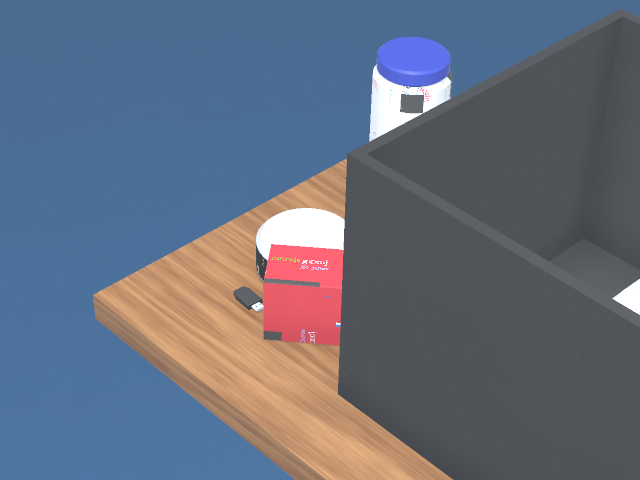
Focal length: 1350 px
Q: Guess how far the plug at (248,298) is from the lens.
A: 1102mm
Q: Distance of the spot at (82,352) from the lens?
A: 2305mm
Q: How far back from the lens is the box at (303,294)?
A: 1037mm
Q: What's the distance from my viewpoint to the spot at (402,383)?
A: 954mm
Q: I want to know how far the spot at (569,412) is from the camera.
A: 833mm
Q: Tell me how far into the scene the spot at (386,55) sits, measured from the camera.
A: 1156mm
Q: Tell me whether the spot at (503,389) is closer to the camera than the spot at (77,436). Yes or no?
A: Yes
